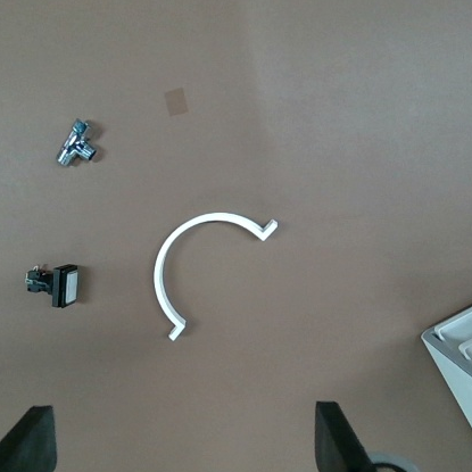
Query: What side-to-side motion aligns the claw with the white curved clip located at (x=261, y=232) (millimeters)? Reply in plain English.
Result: Around 66 millimeters right.
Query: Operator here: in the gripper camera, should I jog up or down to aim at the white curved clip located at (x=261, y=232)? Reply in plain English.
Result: Up, as the camera sees it.
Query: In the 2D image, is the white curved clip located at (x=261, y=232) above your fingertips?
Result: Yes.
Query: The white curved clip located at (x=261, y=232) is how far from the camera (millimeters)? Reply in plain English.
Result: Looks like 541 millimeters.
